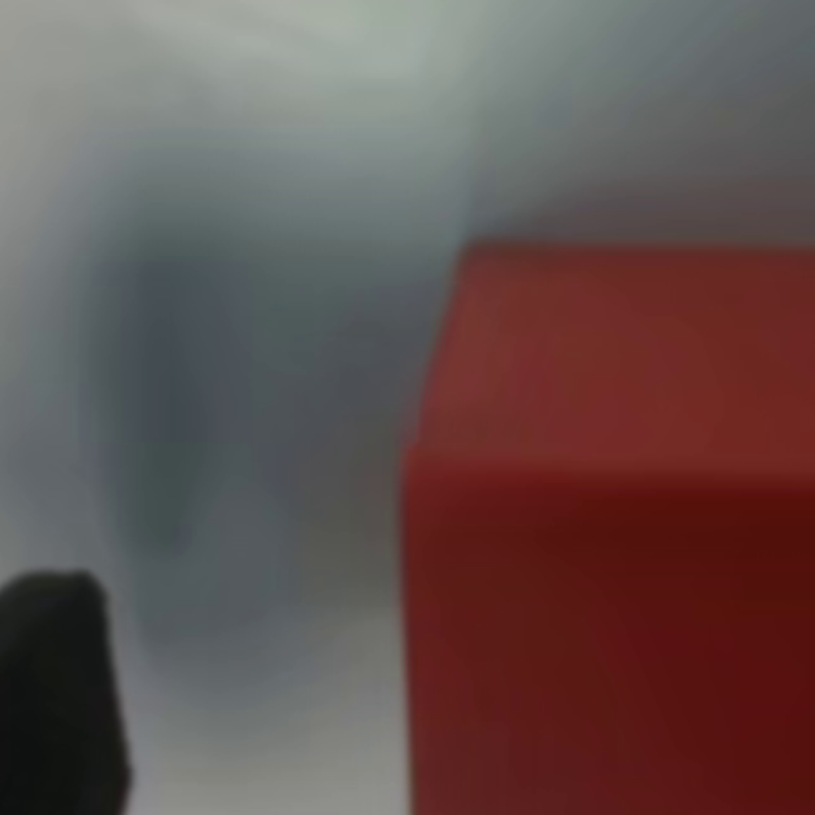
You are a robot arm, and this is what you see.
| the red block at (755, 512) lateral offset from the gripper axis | right by 0.3 inches |
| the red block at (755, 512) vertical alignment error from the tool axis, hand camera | up by 1.0 inches |
